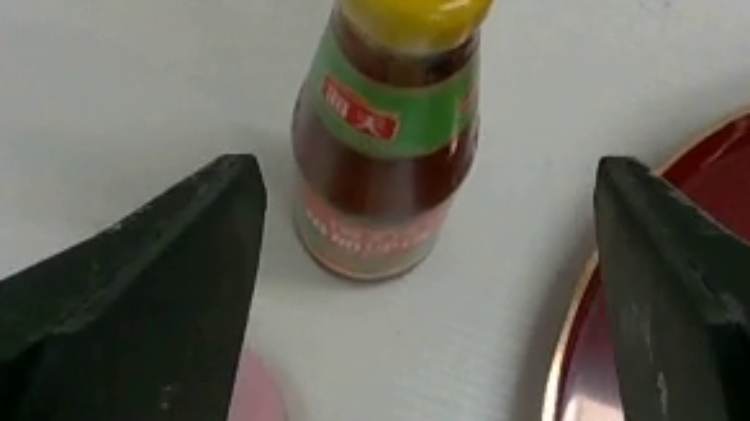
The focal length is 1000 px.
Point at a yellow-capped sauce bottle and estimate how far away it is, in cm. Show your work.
Pixel: (386, 103)
Edges: (312, 70), (477, 97)
Span in pixels = √((477 − 312)² + (97 − 70)²) = 167 px
True span ≈ 3.9 cm
Distance = focal length × true span / span in pixels = 1000 × 3.9 / 167 = 23.4 cm
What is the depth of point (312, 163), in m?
0.268
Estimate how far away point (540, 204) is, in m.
0.378
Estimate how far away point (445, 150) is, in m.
0.250
